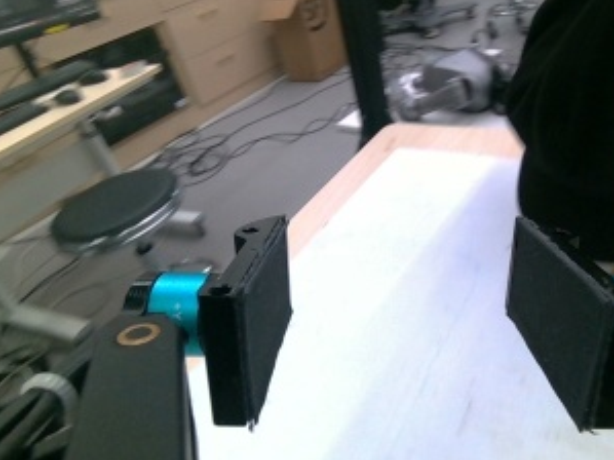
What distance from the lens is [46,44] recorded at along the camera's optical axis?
221.8 centimetres

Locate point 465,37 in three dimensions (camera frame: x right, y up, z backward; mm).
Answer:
(1094, 1329, -2966)

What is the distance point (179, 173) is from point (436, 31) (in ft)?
7.17

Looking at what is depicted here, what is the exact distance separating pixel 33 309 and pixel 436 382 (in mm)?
1632

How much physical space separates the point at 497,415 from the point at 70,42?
8.440 ft

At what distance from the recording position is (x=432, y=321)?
394 millimetres

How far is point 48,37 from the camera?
2.21 meters

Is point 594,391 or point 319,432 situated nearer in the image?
point 594,391

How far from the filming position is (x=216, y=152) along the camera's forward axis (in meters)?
2.47

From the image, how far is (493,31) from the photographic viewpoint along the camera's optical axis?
284.0 centimetres

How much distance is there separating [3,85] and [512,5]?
116.09 inches

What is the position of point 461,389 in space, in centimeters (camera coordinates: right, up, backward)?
(12.0, -12.4, -33.5)

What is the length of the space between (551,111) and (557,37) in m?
0.07

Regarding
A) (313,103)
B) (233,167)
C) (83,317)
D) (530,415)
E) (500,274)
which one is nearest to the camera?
(530,415)

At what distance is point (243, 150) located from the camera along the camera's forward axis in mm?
2397

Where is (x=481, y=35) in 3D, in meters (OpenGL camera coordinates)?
(1.151, 1.282, -2.815)

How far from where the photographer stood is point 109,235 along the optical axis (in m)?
1.04

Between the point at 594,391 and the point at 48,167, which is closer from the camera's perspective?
the point at 594,391

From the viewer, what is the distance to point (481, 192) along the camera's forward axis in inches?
20.66

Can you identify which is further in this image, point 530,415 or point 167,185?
point 167,185

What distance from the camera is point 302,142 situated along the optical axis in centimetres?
228.8

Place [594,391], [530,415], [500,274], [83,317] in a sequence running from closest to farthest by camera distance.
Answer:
[594,391] → [530,415] → [500,274] → [83,317]

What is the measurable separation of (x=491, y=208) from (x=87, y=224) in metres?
0.92
